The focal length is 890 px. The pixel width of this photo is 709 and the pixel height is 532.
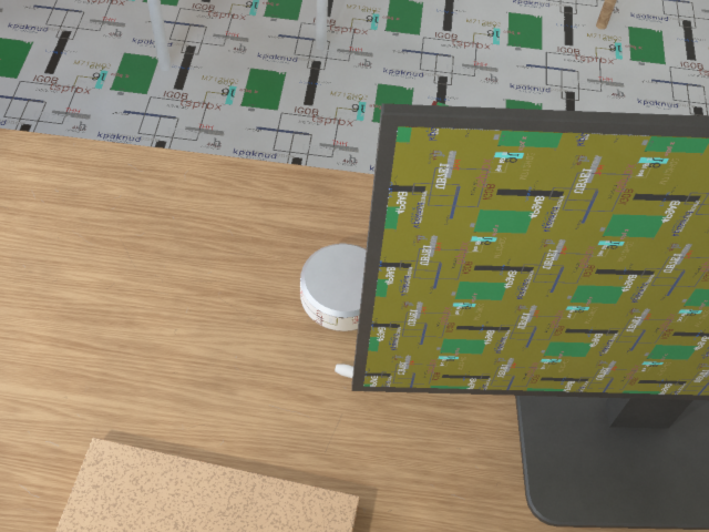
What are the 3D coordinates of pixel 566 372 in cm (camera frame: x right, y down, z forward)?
(16.7, 8.4, 70.0)

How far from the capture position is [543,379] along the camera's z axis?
2.329 feet

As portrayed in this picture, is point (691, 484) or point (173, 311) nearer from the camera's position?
point (691, 484)

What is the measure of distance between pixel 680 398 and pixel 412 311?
271 millimetres

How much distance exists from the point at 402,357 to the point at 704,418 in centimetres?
33.0

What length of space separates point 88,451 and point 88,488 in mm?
33

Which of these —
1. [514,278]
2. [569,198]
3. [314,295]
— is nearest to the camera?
[569,198]

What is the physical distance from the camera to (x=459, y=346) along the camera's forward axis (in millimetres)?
663

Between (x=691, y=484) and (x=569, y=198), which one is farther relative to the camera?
(x=691, y=484)

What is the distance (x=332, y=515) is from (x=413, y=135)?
397 millimetres

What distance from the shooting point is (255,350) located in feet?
2.790

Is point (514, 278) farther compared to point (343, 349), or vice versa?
point (343, 349)

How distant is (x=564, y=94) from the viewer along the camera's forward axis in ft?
7.002

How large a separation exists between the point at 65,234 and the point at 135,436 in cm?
24.0

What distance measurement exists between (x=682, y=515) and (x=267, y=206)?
50.1 cm

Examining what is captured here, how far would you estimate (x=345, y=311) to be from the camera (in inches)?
33.01

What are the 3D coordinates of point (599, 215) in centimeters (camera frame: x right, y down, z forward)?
(14.5, -3.0, 52.5)

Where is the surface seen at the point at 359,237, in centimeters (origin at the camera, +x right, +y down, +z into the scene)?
(0.5, -3.0, 92.9)

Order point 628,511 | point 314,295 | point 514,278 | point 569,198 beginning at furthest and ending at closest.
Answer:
point 314,295 > point 628,511 > point 514,278 > point 569,198

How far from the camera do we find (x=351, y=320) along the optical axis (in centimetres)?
84.6

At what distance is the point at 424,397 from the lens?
832 mm

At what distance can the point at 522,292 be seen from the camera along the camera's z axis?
1.962ft

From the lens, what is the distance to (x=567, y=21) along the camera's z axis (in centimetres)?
227.7
